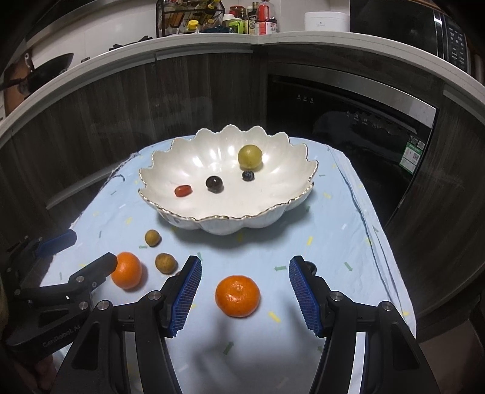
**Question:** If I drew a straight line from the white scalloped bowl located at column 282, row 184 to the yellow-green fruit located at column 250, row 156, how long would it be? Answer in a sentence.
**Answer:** Between the white scalloped bowl located at column 282, row 184 and the yellow-green fruit located at column 250, row 156, the distance is 7.9 centimetres.

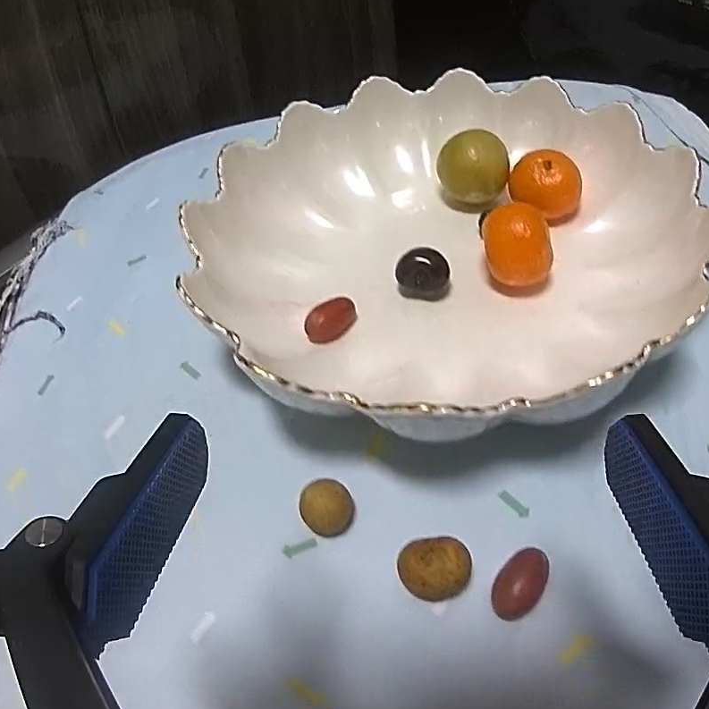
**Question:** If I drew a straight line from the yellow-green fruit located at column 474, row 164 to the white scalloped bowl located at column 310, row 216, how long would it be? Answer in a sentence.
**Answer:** Between the yellow-green fruit located at column 474, row 164 and the white scalloped bowl located at column 310, row 216, the distance is 11.0 centimetres.

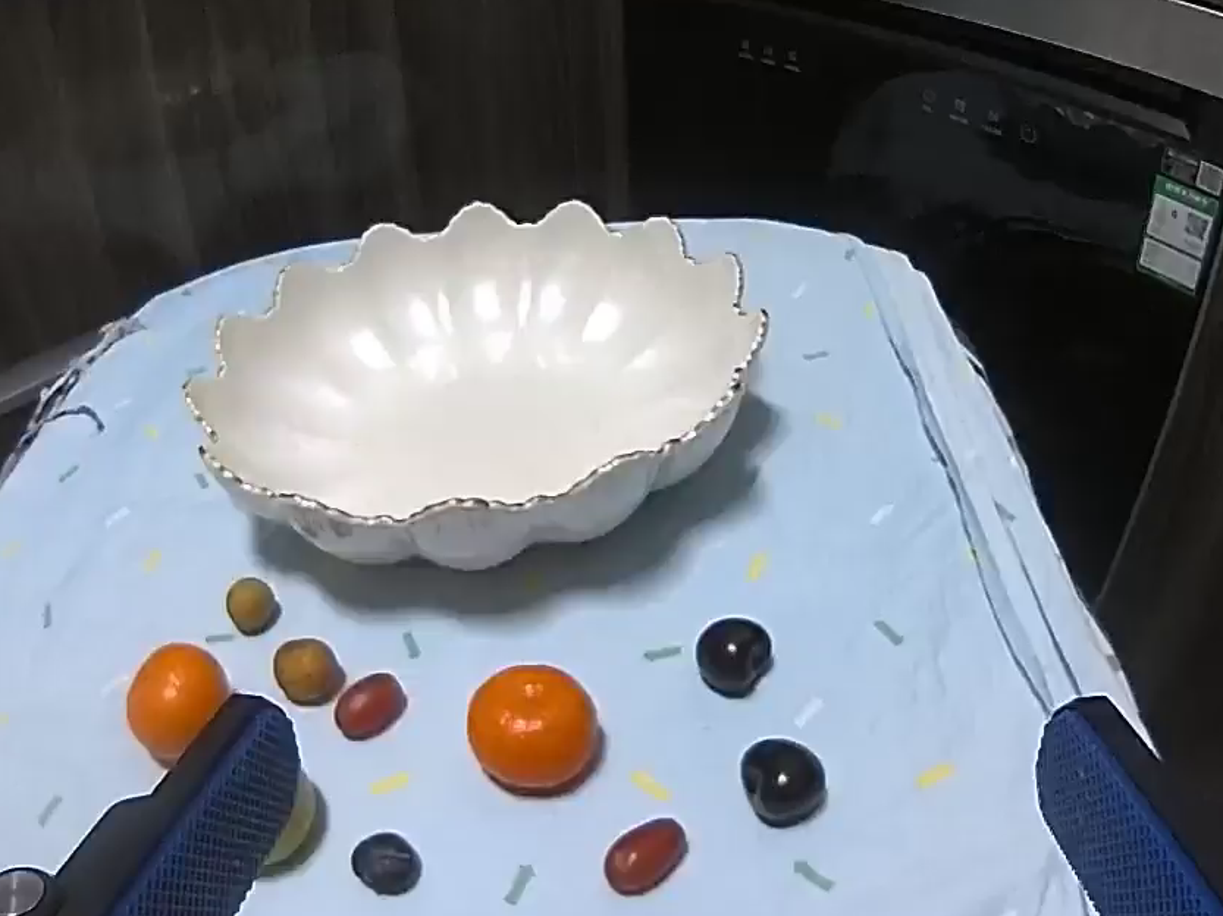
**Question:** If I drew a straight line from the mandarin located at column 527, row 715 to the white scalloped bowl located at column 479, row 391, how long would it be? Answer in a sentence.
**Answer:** Between the mandarin located at column 527, row 715 and the white scalloped bowl located at column 479, row 391, the distance is 24.5 centimetres.

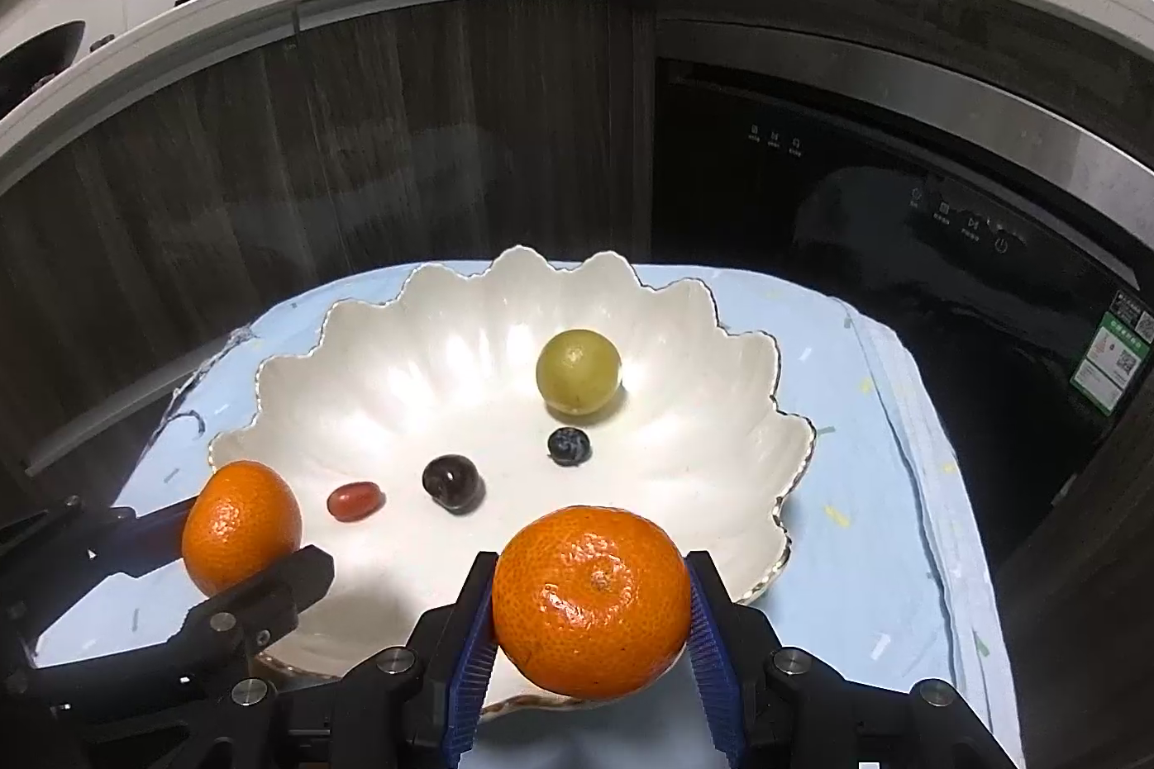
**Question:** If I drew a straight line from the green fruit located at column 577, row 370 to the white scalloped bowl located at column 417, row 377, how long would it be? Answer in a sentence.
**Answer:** Between the green fruit located at column 577, row 370 and the white scalloped bowl located at column 417, row 377, the distance is 11.4 centimetres.

